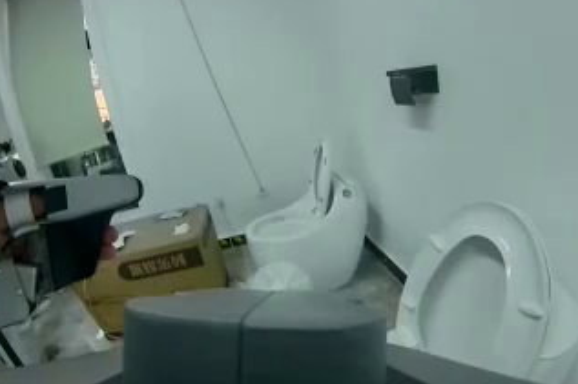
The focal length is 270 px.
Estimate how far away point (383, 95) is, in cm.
117.8
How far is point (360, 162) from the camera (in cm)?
163.3
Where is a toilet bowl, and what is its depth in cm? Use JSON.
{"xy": [316, 233], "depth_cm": 132.5}
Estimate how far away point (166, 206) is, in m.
2.11
